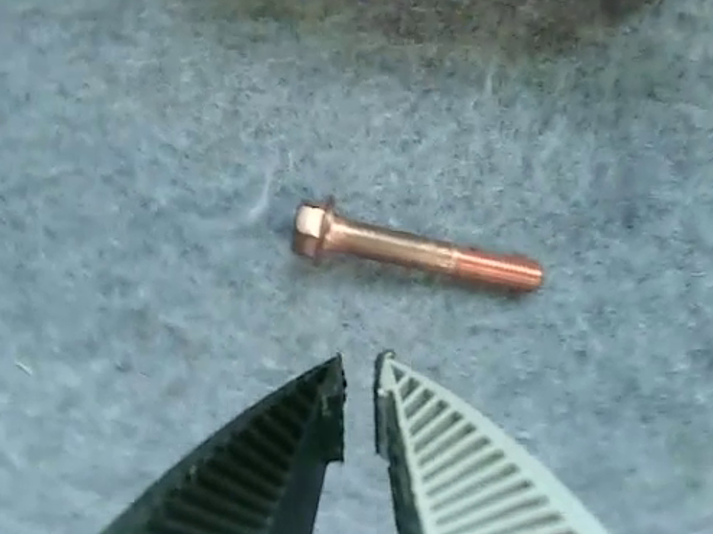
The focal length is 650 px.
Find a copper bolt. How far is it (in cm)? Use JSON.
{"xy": [322, 231], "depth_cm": 18.4}
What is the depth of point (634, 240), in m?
0.199
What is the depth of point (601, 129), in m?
0.197
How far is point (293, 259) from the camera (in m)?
0.188
